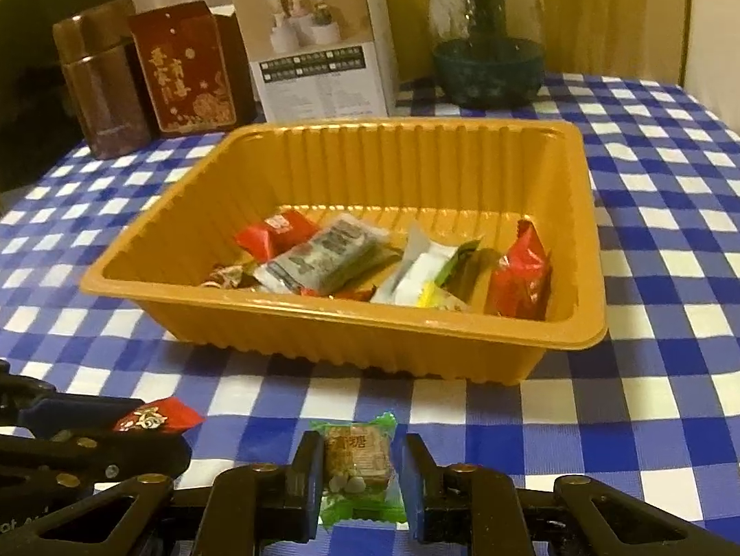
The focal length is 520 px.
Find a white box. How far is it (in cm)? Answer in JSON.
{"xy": [318, 36], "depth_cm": 44.4}
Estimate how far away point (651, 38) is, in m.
0.503
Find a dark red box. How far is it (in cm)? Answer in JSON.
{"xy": [188, 67], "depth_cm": 50.5}
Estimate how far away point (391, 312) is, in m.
0.205
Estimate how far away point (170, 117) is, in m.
0.552
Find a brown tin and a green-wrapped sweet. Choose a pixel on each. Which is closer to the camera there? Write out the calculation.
Brown tin: at (102, 78), depth: about 50.1 cm
Green-wrapped sweet: at (360, 469), depth: about 12.5 cm
Compare the depths: 12.5 < 50.1
Answer: green-wrapped sweet
